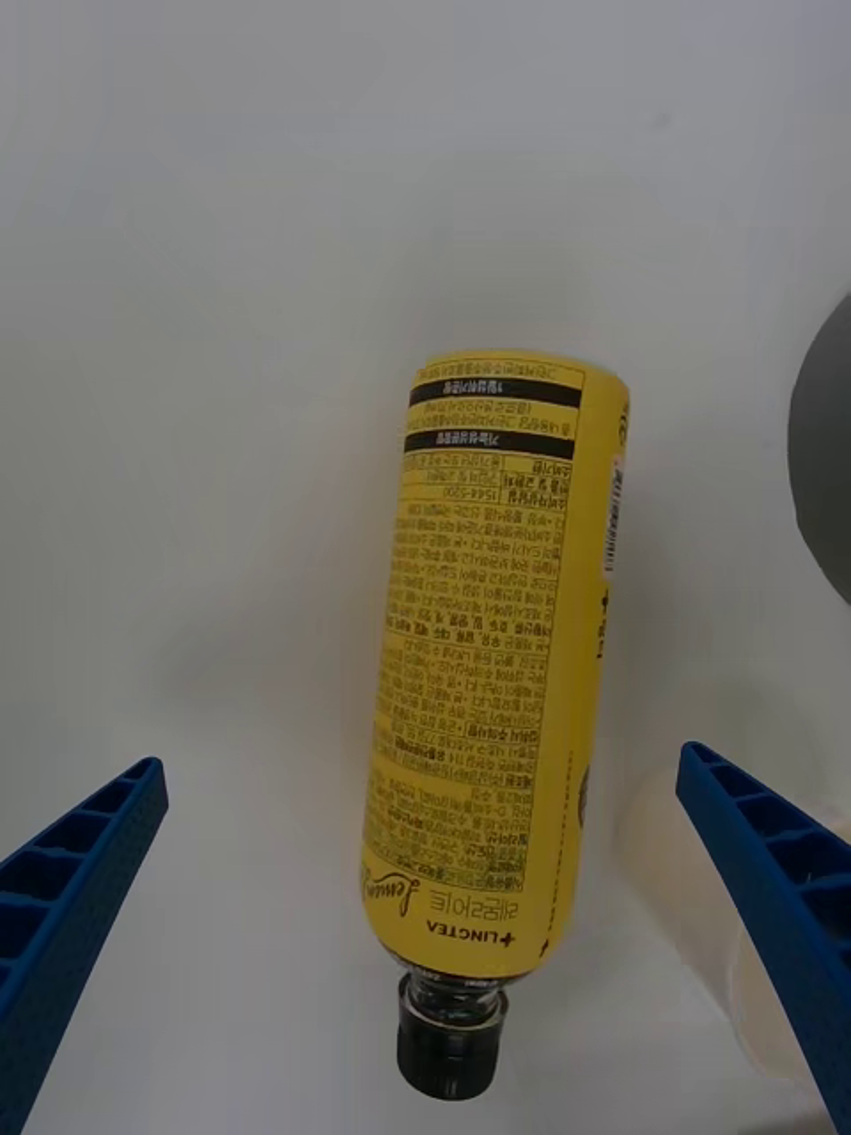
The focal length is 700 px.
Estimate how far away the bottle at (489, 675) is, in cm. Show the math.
Actual span ~ 20.3 cm
Edge pixels: (443, 1098), (525, 353)
Apparent span = sqrt((525 - 443)**2 + (1098 - 353)**2) = 749 px
Depth = focal length * actual span / apparent span = 700 * 20.3 / 749 = 19.0 cm
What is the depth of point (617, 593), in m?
0.247
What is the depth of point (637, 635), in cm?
24.9
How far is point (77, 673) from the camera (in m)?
0.216
